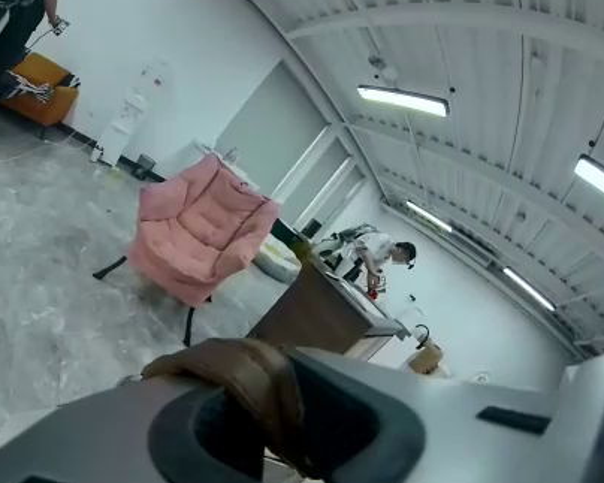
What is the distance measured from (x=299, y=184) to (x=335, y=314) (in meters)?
3.602

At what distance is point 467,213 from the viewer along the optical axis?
3.798 metres

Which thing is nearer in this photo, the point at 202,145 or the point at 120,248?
the point at 120,248

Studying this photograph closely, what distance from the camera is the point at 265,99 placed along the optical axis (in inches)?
118.75

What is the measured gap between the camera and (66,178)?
1202 millimetres

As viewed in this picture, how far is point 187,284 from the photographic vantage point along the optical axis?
94.8 cm

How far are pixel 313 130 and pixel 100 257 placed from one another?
12.606 feet

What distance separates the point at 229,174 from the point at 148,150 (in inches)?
74.95

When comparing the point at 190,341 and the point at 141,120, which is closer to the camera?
the point at 190,341

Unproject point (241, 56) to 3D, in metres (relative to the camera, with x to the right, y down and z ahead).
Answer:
(-0.735, -2.473, 2.413)

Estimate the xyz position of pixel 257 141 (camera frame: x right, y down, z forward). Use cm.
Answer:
(-67.2, -159.0, 333.3)

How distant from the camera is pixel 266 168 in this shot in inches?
146.88

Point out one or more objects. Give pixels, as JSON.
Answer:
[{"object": "brown strap", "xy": [251, 391]}]

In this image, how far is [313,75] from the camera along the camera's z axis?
315.9cm

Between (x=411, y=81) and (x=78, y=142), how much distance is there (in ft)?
12.827

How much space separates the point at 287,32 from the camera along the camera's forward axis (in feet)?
7.771

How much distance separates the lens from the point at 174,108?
7.553 feet

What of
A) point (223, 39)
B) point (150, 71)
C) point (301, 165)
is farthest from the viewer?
point (301, 165)
